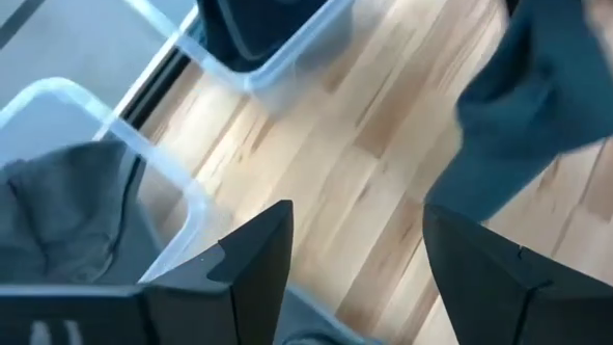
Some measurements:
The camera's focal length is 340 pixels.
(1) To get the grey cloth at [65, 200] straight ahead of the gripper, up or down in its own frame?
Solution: down
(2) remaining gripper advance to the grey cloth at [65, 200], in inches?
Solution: 7.6 inches
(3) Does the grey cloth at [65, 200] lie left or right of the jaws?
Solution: left
